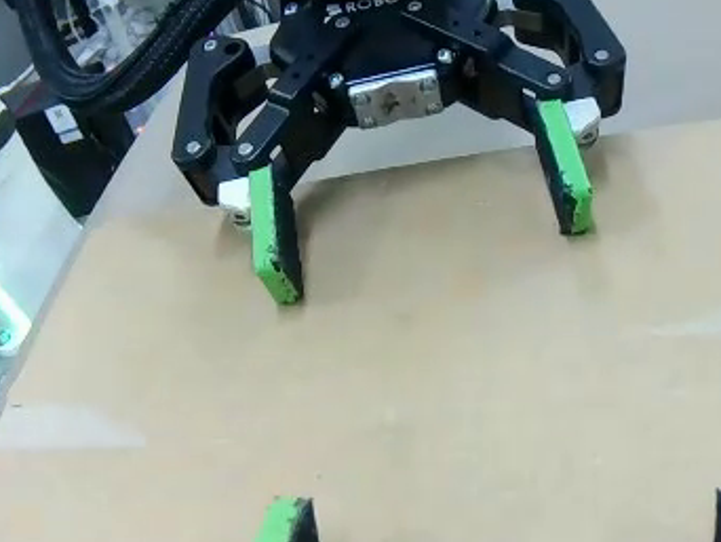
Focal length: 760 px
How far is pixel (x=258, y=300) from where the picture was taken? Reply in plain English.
Looks like 23.0 centimetres.

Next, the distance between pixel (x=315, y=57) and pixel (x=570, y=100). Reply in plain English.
About 9.0 centimetres apart.

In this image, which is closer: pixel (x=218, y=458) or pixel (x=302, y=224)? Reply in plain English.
That's pixel (x=218, y=458).

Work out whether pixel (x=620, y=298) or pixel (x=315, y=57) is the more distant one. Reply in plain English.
It's pixel (x=315, y=57).

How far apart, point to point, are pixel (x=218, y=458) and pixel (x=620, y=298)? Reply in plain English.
Somewhere around 11.9 centimetres.

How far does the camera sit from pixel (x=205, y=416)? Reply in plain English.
19.6 centimetres from the camera.

